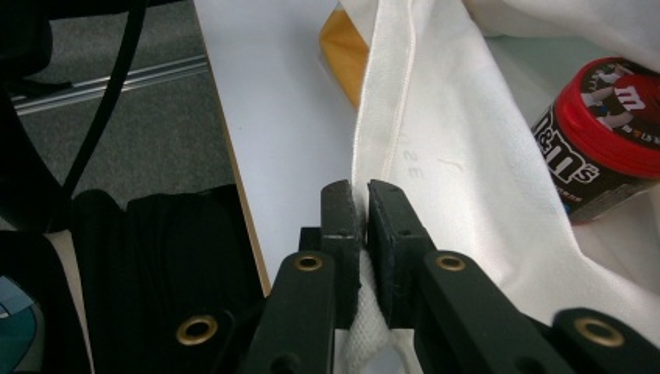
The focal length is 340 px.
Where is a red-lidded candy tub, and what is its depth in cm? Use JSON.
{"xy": [603, 139], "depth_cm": 15.2}
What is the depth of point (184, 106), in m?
1.140
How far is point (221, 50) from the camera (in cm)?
28.7
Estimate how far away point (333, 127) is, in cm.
24.8
